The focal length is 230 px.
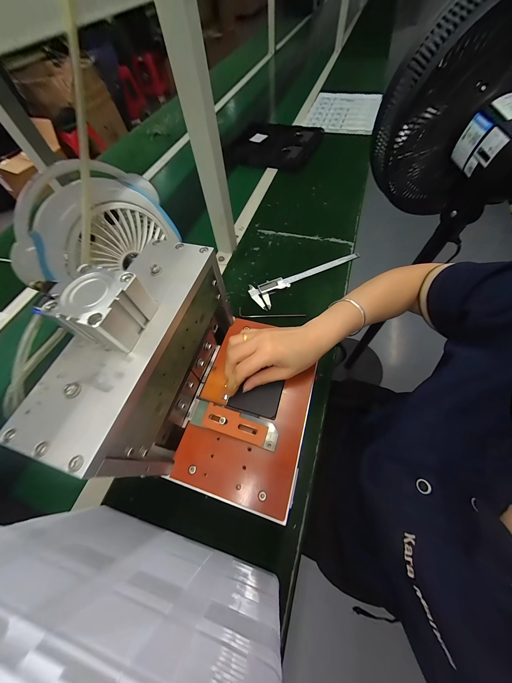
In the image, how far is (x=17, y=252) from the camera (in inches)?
11.91

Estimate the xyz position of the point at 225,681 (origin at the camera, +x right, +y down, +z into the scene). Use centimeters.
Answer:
(-1.8, 20.3, 13.7)

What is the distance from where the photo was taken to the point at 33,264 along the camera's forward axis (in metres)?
0.313

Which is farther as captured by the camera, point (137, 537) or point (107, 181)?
point (107, 181)

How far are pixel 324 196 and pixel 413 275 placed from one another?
0.547 metres

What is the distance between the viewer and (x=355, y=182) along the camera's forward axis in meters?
0.704

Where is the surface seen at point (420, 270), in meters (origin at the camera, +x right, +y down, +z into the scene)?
(0.250, -0.108, 0.348)

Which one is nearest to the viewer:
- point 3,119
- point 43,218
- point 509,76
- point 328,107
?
point 43,218

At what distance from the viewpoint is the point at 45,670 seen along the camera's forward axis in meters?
0.117

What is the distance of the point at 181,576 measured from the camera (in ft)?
0.750

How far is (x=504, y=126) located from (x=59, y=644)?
0.720 metres

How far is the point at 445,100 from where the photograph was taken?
0.406 m

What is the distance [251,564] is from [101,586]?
0.195m

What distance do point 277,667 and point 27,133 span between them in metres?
0.914

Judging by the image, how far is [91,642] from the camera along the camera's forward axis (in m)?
0.134

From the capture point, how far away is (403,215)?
55.9cm

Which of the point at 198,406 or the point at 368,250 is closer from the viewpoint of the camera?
the point at 198,406

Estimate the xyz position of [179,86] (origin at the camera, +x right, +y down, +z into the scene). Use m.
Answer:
(-0.117, -0.387, 0.347)

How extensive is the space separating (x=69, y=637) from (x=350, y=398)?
51.8 cm

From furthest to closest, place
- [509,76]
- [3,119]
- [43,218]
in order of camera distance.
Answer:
[3,119], [509,76], [43,218]

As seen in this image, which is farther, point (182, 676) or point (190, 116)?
point (190, 116)

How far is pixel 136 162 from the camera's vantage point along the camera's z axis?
0.916 m

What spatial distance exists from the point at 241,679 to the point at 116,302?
256 mm
